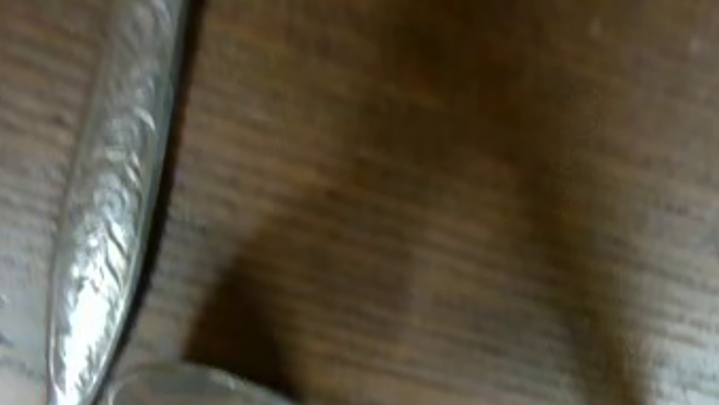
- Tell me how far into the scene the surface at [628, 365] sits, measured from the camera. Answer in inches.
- approx. 3.5 inches
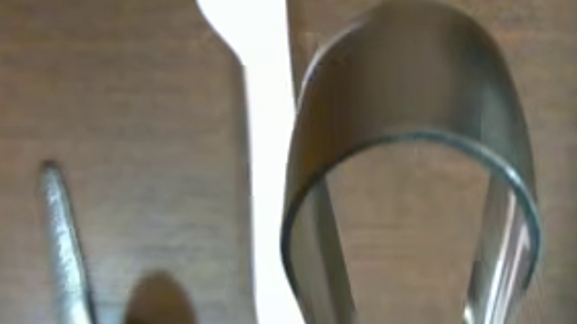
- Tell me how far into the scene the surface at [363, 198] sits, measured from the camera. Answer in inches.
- approx. 7.6 inches
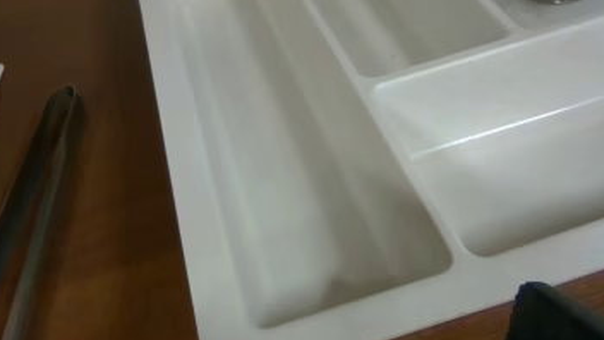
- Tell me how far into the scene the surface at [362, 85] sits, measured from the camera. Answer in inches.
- approx. 10.0 inches
